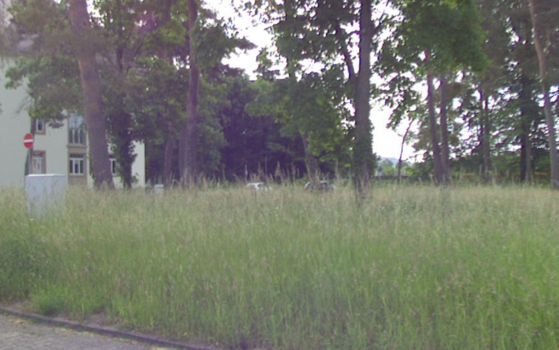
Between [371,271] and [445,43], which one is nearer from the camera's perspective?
[371,271]

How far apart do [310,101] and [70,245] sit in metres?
14.7

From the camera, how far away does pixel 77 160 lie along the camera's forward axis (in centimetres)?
5722

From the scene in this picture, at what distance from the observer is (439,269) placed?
17.9 ft

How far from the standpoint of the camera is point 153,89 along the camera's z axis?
31.1 m

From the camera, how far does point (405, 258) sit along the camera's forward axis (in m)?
5.75

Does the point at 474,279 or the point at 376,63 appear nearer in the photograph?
the point at 474,279

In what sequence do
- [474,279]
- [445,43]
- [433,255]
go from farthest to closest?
[445,43]
[433,255]
[474,279]

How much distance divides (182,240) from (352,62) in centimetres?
1562

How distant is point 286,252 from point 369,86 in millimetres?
15480

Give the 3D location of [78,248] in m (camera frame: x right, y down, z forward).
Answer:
(-2.31, 0.83, 7.45)

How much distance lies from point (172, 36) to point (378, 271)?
27617 millimetres

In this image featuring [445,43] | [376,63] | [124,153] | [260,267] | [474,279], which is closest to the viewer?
[474,279]

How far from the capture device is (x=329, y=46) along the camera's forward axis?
2101 centimetres

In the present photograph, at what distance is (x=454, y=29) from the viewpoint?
2048cm

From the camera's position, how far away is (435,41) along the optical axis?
2008 cm

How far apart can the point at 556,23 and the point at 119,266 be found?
48421 mm

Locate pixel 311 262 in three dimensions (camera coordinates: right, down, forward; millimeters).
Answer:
(270, 755, 6068)

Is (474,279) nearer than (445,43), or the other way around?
(474,279)

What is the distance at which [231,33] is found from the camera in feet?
70.5

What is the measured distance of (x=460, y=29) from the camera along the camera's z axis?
21.4 metres

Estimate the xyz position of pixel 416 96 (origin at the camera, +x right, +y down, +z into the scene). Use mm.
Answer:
(4305, -2446, 22236)

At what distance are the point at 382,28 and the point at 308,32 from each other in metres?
2.63
